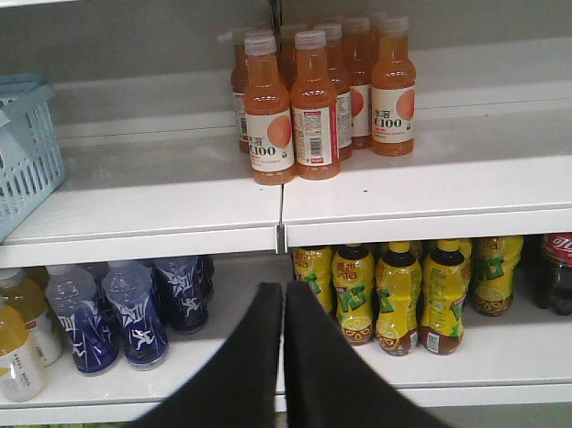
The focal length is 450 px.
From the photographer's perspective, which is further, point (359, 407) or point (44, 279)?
point (44, 279)

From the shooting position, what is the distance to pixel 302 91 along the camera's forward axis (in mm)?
597

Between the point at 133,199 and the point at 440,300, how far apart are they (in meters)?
0.471

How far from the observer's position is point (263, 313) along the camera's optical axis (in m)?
0.098

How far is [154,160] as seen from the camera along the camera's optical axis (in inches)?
30.46

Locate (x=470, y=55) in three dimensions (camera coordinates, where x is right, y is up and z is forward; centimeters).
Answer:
(31.9, 27.5, 78.5)

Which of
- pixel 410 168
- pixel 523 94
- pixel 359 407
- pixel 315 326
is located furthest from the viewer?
pixel 523 94

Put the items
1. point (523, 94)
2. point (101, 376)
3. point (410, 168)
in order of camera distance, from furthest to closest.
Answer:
1. point (523, 94)
2. point (101, 376)
3. point (410, 168)

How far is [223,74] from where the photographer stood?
811mm

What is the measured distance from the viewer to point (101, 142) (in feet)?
2.854

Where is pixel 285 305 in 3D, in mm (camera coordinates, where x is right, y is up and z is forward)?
(0, -21, 103)

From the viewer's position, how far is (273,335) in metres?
0.089

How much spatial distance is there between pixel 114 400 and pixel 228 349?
0.735 metres

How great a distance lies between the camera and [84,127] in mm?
864

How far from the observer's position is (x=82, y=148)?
0.859 m

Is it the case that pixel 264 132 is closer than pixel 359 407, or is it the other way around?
pixel 359 407

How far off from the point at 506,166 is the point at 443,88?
24.0 cm

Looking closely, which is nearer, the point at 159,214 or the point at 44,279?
the point at 159,214

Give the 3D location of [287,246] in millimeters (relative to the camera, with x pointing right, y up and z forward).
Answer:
(2, -41, 561)

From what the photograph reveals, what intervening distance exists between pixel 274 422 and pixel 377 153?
67.9cm

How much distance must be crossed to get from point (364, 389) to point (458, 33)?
0.822 meters

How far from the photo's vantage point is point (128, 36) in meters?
0.783

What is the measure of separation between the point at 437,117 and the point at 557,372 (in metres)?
0.456
